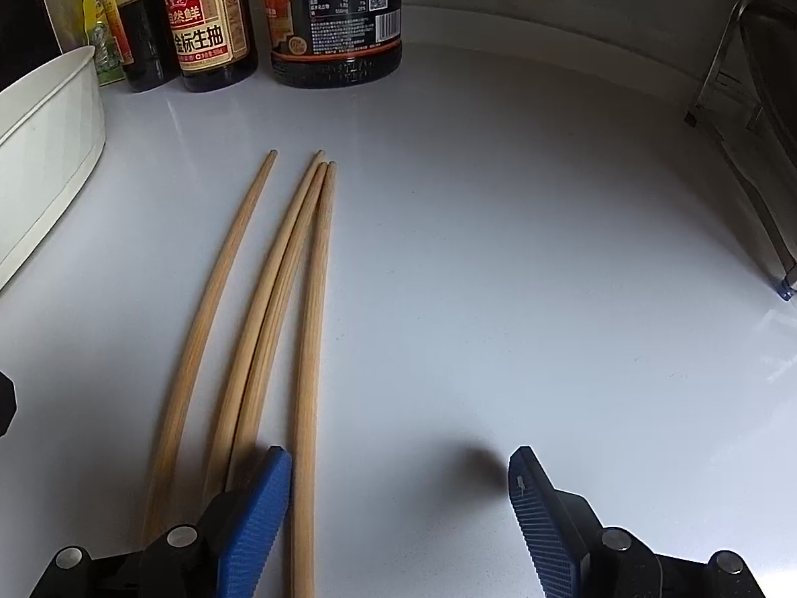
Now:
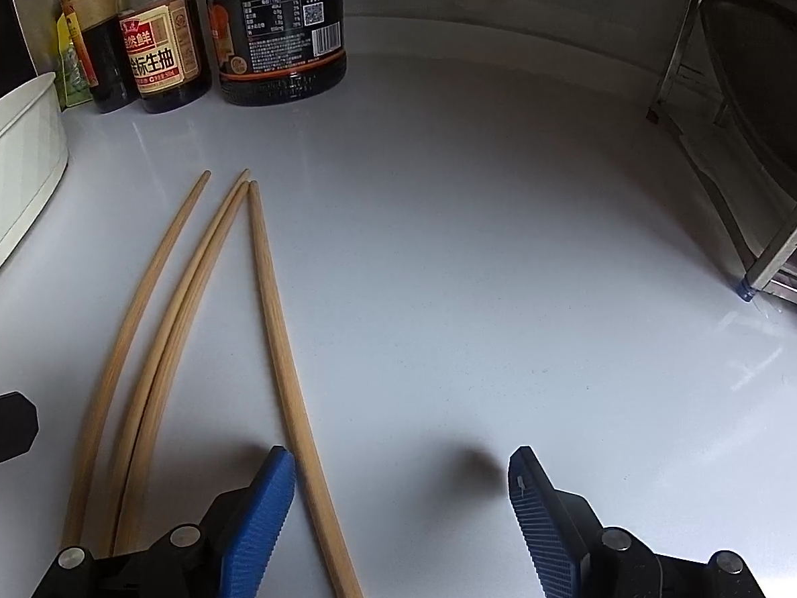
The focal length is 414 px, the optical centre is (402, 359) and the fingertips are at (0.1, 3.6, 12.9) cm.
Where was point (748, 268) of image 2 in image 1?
[788, 271]
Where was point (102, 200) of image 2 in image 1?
[142, 180]
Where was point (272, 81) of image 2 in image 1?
[332, 64]
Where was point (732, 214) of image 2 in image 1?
[774, 221]
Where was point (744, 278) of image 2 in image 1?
[784, 279]
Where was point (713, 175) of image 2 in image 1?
[755, 182]
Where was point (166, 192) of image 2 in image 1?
[201, 175]
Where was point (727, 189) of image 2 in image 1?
[768, 196]
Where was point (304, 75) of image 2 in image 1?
[363, 60]
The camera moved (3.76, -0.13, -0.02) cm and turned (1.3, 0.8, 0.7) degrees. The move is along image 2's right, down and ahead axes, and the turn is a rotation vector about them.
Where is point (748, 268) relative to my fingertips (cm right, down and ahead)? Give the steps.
In image 1: (788, 271)
Lens distortion: too large to triangulate
Estimated depth ≈ 16.4 cm
Right of the camera ≈ 19.1 cm
Down from the camera ≈ -5.0 cm
Offset = (right, down, depth) − fingertips = (19.1, -5.0, 16.4) − (0.1, 3.6, 12.9) = (19.0, -8.6, 3.5) cm
Between the fingers? no
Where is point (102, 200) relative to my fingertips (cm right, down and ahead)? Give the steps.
In image 1: (142, 180)
Lens distortion: too large to triangulate
Estimated depth ≈ 20.0 cm
Right of the camera ≈ -19.4 cm
Down from the camera ≈ -10.3 cm
Offset = (right, down, depth) − fingertips = (-19.4, -10.3, 20.0) − (0.1, 3.6, 12.9) = (-19.5, -13.9, 7.1) cm
Between the fingers? no
